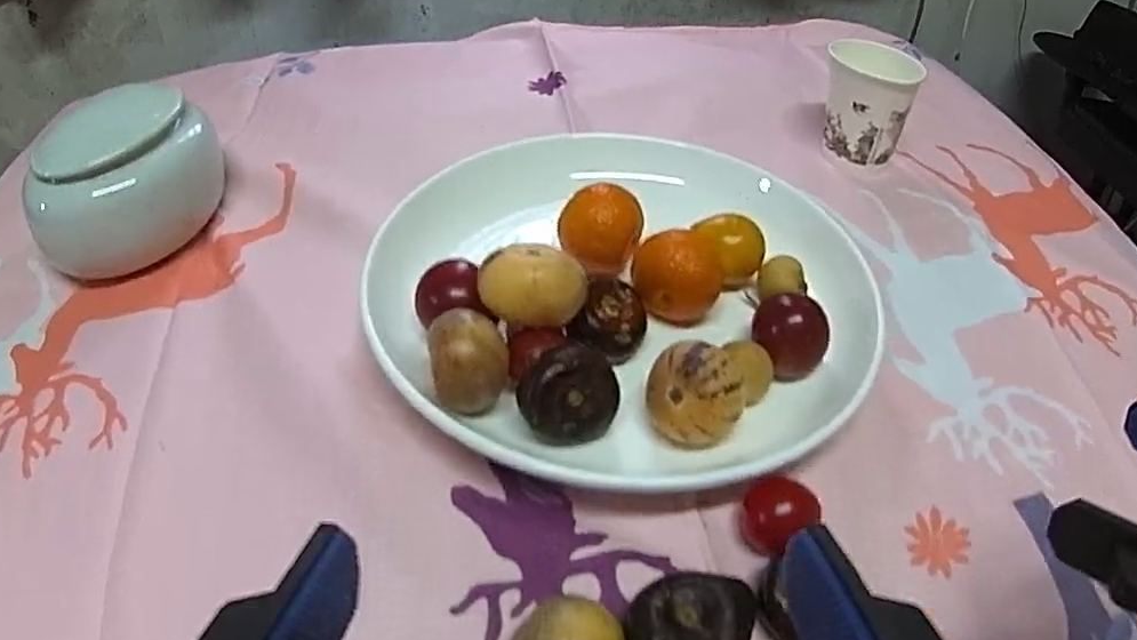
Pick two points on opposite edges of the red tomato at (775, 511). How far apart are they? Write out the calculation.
Actual size ≈ 3.1 cm
Endpoints: (743, 538), (805, 487)
Size in the image = √((805 - 743)² + (538 - 487)²) = 80 px
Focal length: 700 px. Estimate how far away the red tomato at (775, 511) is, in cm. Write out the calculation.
Depth = focal length · actual size / size in the image = 700 · 3.1 / 80 = 27.1 cm
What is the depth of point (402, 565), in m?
0.257
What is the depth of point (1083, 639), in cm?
23.1
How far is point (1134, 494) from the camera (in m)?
0.278
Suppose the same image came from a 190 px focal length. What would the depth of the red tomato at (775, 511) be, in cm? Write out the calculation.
Depth = focal length · actual size / size in the image = 190 · 3.1 / 80 = 7.4 cm
